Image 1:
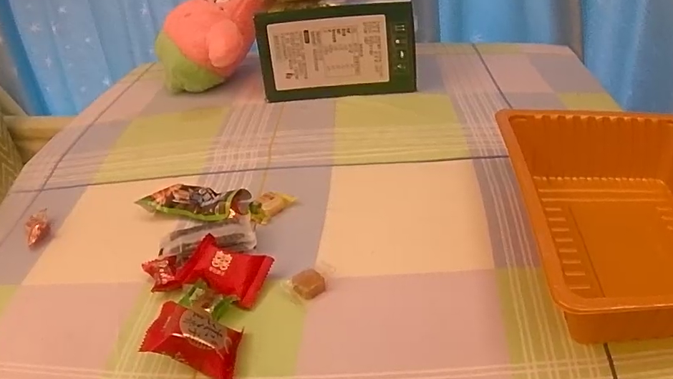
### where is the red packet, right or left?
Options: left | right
left

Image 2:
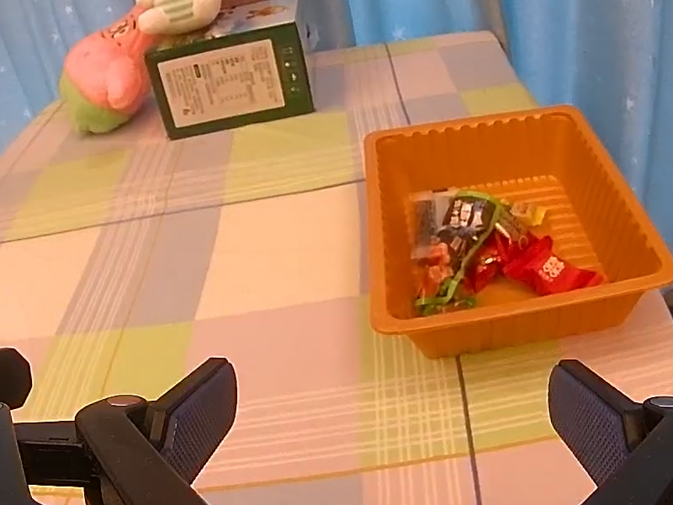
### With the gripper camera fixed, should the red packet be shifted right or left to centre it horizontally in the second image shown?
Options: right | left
left

